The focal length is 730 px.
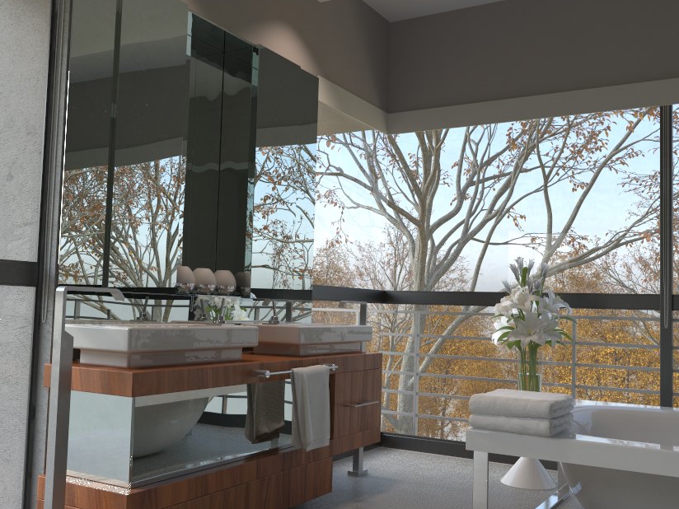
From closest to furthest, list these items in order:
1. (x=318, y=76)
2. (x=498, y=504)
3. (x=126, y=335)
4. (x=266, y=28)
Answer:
(x=126, y=335)
(x=498, y=504)
(x=266, y=28)
(x=318, y=76)

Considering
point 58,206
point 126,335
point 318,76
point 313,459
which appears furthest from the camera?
point 318,76

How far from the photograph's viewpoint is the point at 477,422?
9.00 ft

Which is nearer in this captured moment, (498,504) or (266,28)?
(498,504)

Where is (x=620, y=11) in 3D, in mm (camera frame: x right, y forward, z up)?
(1702, 4455, 1473)

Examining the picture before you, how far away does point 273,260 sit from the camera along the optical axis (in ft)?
12.8

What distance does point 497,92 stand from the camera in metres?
4.80

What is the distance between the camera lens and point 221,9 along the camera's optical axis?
360 cm

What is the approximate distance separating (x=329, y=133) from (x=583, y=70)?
554 cm

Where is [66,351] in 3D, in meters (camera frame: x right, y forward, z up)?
(-0.91, 2.42, -0.32)

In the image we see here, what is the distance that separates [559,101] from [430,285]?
46.3 ft

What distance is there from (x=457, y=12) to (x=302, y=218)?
1933mm

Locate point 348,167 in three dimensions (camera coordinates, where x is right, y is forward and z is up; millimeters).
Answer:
(90, 7012, 833)

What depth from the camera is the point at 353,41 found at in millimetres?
4774

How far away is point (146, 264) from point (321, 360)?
94 centimetres

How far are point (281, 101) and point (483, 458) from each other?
7.23ft

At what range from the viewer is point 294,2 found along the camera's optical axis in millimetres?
4171

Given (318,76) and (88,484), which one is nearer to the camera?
(88,484)

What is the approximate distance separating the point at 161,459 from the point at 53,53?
5.24 ft

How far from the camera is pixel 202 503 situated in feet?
8.91

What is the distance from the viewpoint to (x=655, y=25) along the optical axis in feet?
14.3

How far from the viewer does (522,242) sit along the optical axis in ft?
22.2

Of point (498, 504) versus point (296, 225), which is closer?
point (498, 504)
